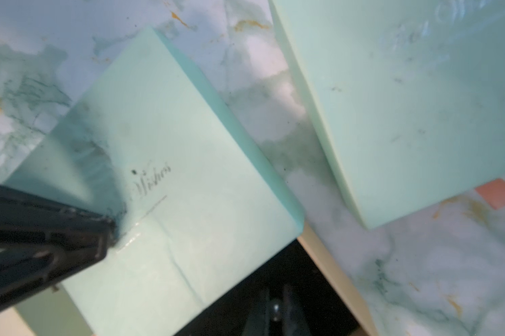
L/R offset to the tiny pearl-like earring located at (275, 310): Right 0.3 cm.
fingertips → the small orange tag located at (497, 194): 9.3 cm.
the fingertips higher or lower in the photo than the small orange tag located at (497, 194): Lower.
